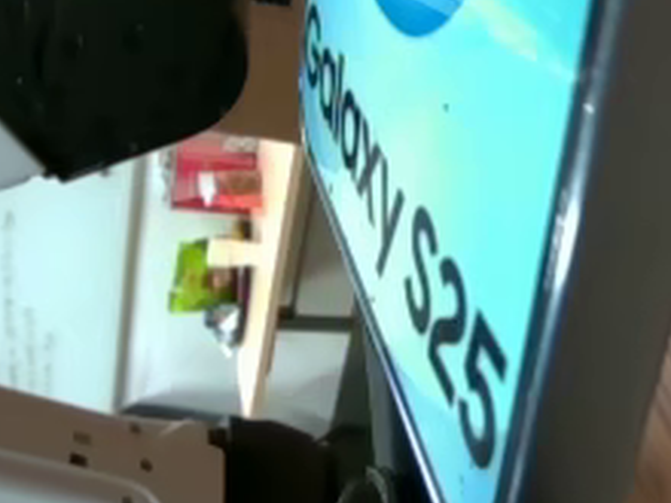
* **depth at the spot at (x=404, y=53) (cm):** 6.8
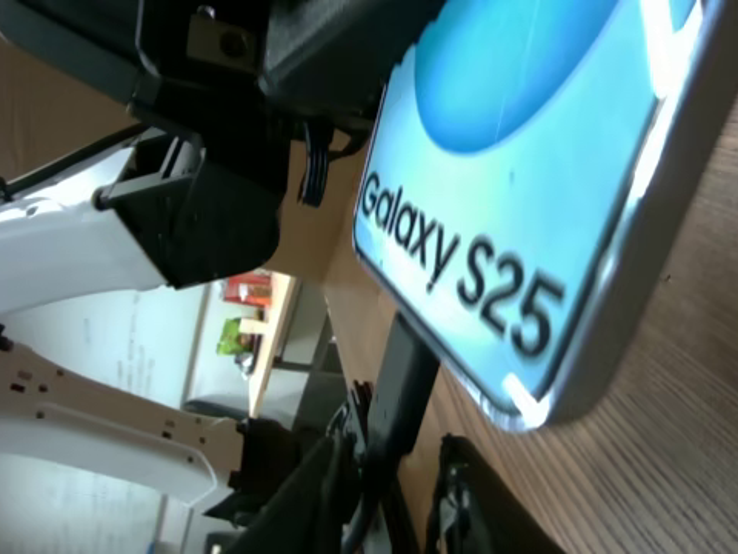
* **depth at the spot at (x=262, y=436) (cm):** 45.1
